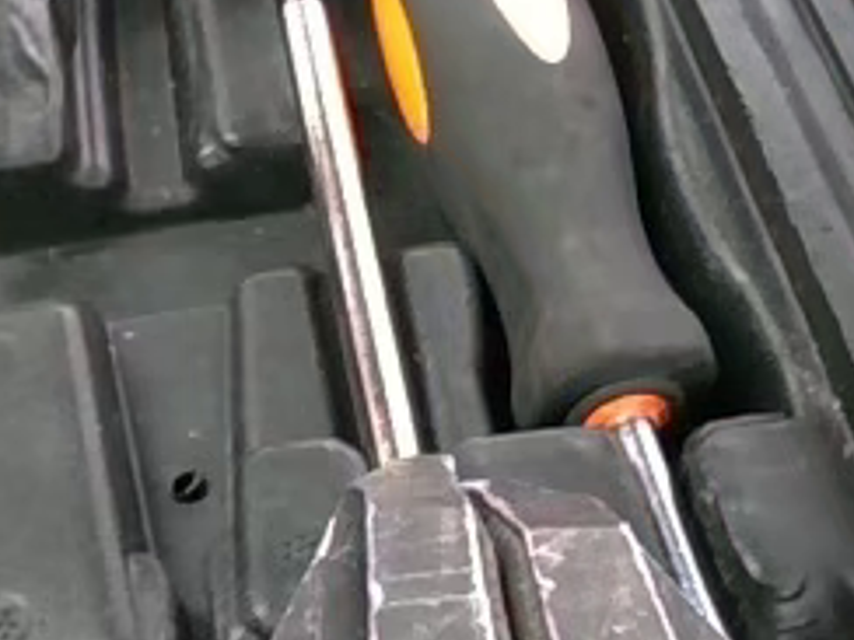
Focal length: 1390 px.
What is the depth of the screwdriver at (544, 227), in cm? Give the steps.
Physical size ≈ 1.8 cm
Endpoints: (473, 253), (635, 196)
Size in pixels = √((635 − 473)² + (253 − 196)²) = 172 px
Distance from the camera = focal length × physical size / size in pixels = 1390 × 1.8 / 172 = 14.5 cm
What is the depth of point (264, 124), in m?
0.164
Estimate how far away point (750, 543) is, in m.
0.121
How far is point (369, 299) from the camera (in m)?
0.140
